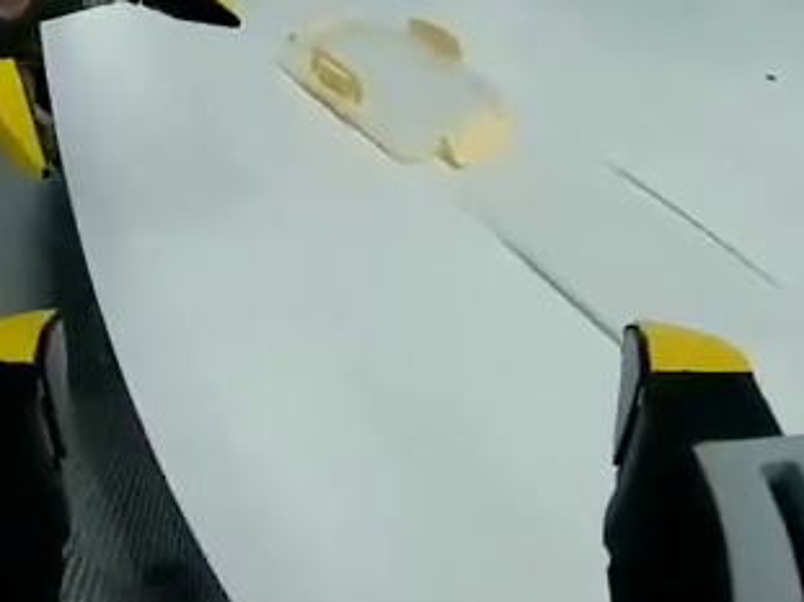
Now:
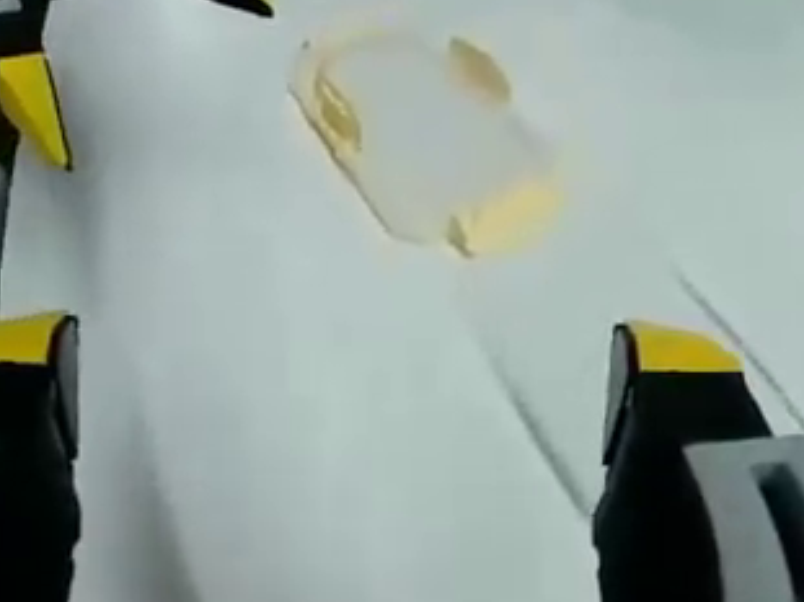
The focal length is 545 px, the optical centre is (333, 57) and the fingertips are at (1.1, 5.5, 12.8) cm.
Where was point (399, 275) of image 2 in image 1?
[410, 185]
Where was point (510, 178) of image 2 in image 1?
[477, 114]
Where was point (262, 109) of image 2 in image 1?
[257, 88]
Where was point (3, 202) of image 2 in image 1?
[58, 187]
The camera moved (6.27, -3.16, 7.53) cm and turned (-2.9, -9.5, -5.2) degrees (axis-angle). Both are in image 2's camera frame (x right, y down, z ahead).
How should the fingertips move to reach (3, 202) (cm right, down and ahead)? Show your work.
Same point in image 1: (58, 187)
Lens distortion: too large to triangulate
Depth ≈ 27.1 cm
Right of the camera ≈ -19.5 cm
Down from the camera ≈ 8.6 cm
From the fingertips = (right, down, depth) - fingertips = (-19.5, 8.6, 27.1) - (1.1, 5.5, 12.8) = (-20.6, 3.1, 14.3) cm
Would closing now pinch that exact spot? no
